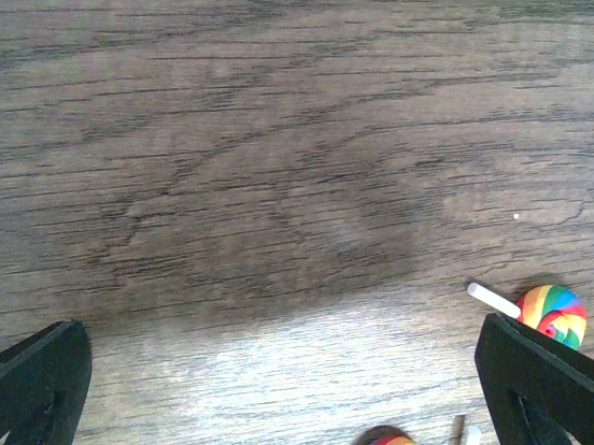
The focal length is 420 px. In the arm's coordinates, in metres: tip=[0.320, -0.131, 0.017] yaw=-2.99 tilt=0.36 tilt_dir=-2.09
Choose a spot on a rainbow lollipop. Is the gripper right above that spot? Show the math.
Rainbow lollipop: pixel (550, 310)
Going straight down, the gripper lands at: (272, 319)
Gap right in the image ≈ 0.080 m
Gap up in the image ≈ -0.004 m
Image right, in the arm's axes = (cos(yaw), sin(yaw)) = (cos(-2.99), sin(-2.99)) = (-0.989, -0.151)
Image up, in the arm's axes = (-sin(yaw), cos(yaw)) = (0.151, -0.989)
Move = gap right × image right + gap up × image up = 0.080 × (-0.989, -0.151) + (-0.004) × (0.151, -0.989) = (-0.080, -0.008) m
Goal = tip + move = (0.320, -0.131) + (-0.080, -0.008) = (0.240, -0.139) m
Distance to move = √((-0.080)² + (-0.008)²) = 0.080 m
Lined up (within 0.02 m)? 0.080 ≥ 0.02, so no
